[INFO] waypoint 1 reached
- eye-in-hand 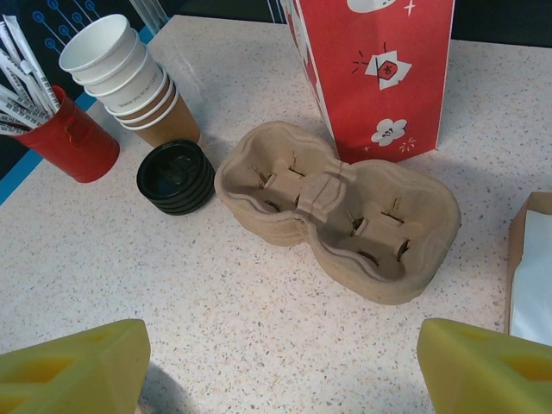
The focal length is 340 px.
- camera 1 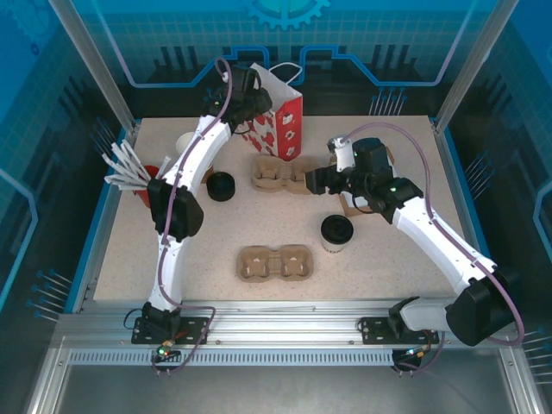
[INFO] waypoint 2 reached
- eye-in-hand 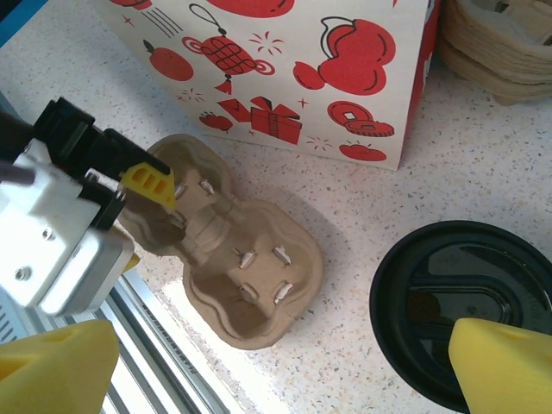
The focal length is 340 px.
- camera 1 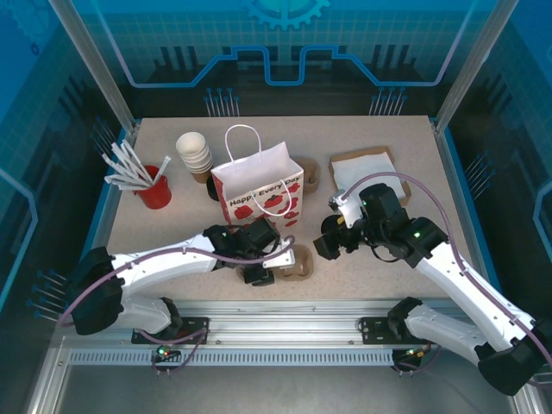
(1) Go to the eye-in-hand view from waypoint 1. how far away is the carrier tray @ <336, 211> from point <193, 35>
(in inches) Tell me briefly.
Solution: About 21.7 inches, straight-line.
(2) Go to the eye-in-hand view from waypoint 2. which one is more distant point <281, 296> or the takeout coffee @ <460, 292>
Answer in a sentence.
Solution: Point <281, 296> is further away.
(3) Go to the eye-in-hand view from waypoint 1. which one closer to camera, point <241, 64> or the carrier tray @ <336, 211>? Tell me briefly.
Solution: the carrier tray @ <336, 211>
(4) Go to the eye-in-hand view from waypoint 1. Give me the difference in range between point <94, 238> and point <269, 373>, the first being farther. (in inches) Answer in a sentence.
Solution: I'd say 6.0 inches.
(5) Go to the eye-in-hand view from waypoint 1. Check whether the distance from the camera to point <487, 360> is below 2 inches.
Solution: no
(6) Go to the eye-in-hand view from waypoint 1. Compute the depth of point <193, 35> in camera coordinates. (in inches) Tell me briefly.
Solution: About 25.9 inches from the camera.
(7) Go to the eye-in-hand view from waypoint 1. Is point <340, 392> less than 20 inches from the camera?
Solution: yes
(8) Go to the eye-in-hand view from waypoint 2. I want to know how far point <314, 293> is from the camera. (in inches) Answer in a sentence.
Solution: The depth is 9.7 inches.
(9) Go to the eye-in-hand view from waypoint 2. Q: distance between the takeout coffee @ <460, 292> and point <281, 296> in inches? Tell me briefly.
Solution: Close to 6.5 inches.
